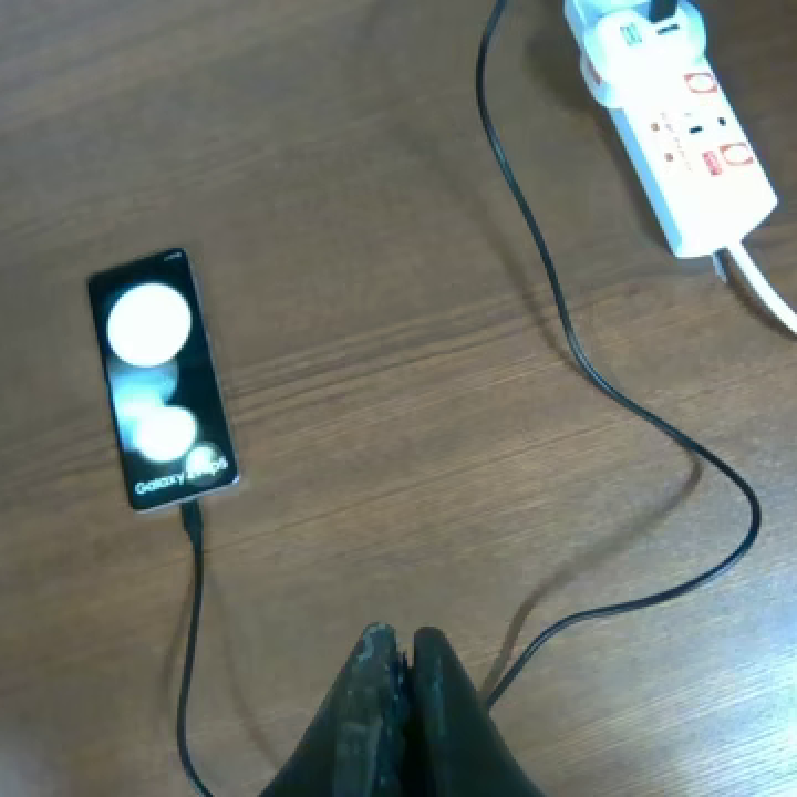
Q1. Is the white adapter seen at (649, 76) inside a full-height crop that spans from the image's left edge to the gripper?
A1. no

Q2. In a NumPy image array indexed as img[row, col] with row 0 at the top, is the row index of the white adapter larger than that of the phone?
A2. no

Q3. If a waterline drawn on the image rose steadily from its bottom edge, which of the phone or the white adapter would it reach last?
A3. the white adapter

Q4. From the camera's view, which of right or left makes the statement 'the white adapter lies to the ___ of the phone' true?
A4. right

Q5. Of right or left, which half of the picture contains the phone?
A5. left

